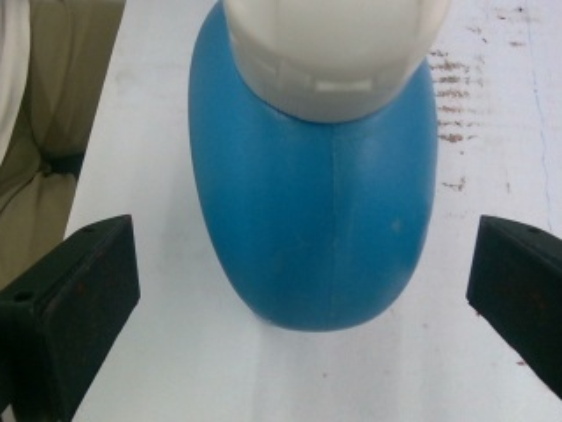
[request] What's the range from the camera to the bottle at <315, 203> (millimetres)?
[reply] approximately 67 millimetres
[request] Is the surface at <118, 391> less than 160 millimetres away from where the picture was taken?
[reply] no
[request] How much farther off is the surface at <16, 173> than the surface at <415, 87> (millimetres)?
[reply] approximately 283 millimetres
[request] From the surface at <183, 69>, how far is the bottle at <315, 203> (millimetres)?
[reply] approximately 235 millimetres
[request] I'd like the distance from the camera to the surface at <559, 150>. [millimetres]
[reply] approximately 261 millimetres
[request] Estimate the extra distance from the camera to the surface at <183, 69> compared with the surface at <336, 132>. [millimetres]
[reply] approximately 203 millimetres
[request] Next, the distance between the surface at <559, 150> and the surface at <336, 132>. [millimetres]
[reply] approximately 266 millimetres
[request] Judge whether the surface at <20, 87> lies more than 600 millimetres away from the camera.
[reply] no
